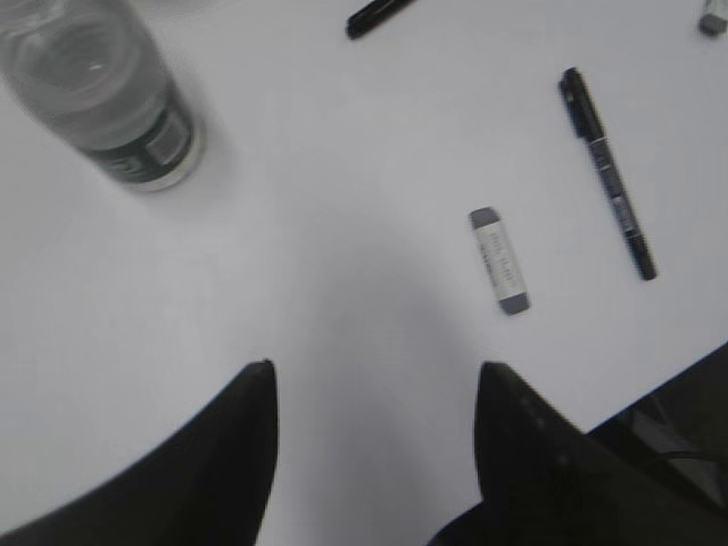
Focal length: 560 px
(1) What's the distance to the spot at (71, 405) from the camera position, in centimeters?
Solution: 30.5 centimeters
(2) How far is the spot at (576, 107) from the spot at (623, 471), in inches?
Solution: 12.2 inches
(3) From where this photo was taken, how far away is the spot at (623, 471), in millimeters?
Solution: 78 millimeters
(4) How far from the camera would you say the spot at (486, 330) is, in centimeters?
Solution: 33.0 centimeters
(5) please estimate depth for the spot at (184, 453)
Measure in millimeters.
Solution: 82 millimeters
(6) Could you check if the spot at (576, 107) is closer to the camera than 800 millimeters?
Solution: yes
